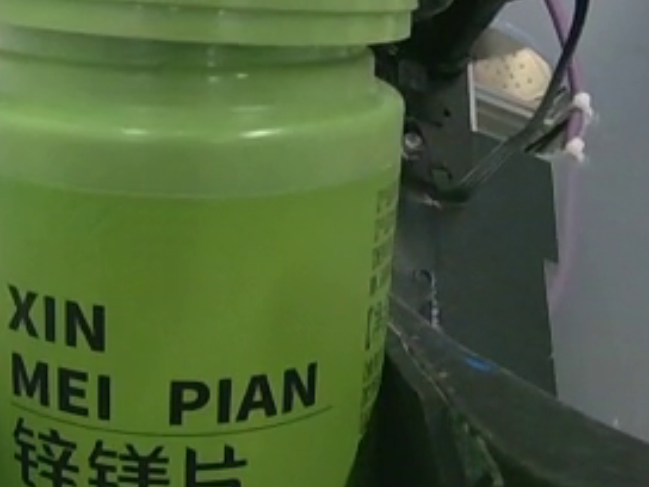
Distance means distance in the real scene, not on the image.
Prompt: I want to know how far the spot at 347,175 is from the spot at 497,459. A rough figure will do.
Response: Between the spot at 347,175 and the spot at 497,459, the distance is 3cm.

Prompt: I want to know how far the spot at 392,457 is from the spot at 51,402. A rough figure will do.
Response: Between the spot at 392,457 and the spot at 51,402, the distance is 4cm.

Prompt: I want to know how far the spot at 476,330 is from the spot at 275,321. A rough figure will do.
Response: Between the spot at 476,330 and the spot at 275,321, the distance is 32cm.

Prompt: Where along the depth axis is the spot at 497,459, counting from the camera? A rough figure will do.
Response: The distance from the camera to the spot at 497,459 is 8cm.

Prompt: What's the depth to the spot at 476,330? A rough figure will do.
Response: Relative to the camera, the spot at 476,330 sits at a depth of 40cm.

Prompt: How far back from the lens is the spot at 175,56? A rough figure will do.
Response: In this image, the depth of the spot at 175,56 is roughly 8cm.

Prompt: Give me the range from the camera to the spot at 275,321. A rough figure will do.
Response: In camera coordinates, the spot at 275,321 has a depth of 9cm.

